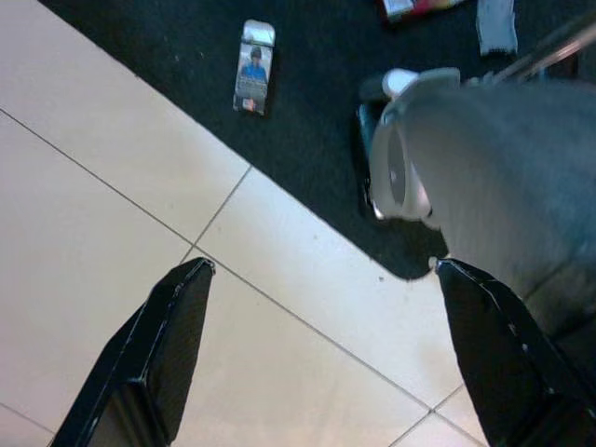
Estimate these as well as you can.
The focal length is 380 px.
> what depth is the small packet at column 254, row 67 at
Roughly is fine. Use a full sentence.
Seen from the camera, the small packet at column 254, row 67 lies at a depth of 0.56 m.
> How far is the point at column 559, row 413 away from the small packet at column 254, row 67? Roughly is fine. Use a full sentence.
The real-world distance between the point at column 559, row 413 and the small packet at column 254, row 67 is approximately 0.57 m.
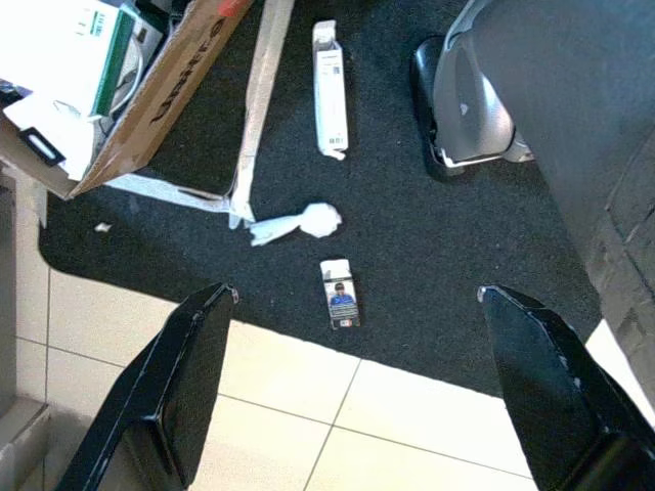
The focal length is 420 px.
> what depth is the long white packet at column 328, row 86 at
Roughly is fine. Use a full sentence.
Seen from the camera, the long white packet at column 328, row 86 lies at a depth of 0.54 m.
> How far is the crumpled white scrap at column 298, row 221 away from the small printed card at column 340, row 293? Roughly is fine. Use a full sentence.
The real-world distance between the crumpled white scrap at column 298, row 221 and the small printed card at column 340, row 293 is approximately 0.14 m.
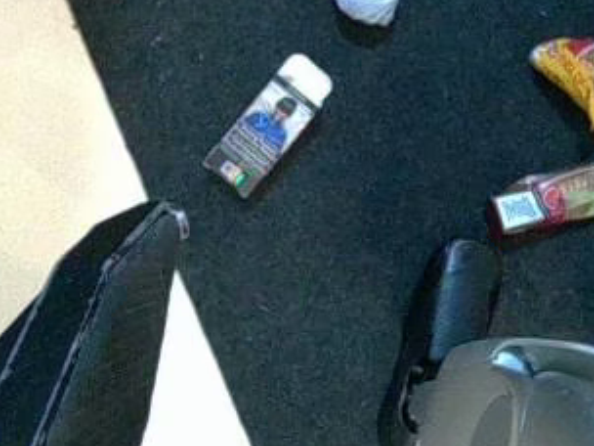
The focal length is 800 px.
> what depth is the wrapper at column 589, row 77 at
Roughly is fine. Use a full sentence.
Seen from the camera, the wrapper at column 589, row 77 lies at a depth of 0.63 m.
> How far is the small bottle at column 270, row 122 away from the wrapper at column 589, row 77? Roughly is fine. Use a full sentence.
The real-world distance between the small bottle at column 270, row 122 and the wrapper at column 589, row 77 is approximately 0.27 m.
